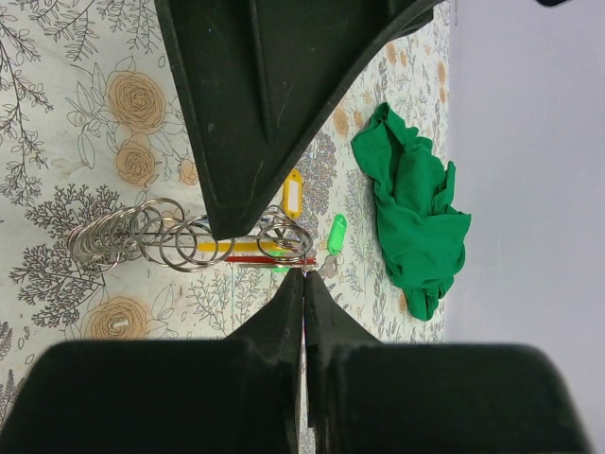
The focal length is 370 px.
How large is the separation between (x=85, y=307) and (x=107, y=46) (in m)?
0.159

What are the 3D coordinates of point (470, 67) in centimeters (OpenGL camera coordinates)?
(30.8, 30.6, -68.6)

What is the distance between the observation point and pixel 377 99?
483 millimetres

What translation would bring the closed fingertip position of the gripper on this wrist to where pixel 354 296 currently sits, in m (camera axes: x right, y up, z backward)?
(0.058, -0.059, -0.292)

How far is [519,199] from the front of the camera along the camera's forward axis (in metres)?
0.630

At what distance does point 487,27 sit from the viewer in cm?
66.9

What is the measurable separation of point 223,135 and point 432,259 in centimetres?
41.1

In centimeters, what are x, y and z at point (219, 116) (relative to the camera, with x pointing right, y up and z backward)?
(-2.5, 3.3, -10.7)

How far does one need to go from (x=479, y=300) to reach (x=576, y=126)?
325 mm

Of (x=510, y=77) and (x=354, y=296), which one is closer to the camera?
(x=354, y=296)

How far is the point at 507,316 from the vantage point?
638mm

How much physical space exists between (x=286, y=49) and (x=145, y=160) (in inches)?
6.79

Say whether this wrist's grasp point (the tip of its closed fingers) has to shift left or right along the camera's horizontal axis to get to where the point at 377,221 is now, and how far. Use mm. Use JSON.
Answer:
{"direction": "right", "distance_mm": 90}

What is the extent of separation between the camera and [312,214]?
1.243 ft

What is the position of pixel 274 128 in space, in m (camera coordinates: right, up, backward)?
(-0.009, 0.031, -0.111)

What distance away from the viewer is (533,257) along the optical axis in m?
0.614

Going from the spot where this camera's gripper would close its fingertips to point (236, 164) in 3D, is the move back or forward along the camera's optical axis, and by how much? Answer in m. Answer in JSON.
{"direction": "back", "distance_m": 0.036}

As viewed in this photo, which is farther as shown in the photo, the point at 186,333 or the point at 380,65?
the point at 380,65

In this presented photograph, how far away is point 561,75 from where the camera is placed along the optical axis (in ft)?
1.956

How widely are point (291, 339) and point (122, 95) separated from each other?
218mm

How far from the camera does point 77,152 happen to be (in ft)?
0.695

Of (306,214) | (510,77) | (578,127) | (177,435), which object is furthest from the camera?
(510,77)

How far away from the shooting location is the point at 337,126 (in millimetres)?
412

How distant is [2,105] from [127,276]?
0.369 feet

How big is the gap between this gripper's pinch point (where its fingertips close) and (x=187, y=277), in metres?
0.147

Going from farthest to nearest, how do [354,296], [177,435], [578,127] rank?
1. [578,127]
2. [354,296]
3. [177,435]
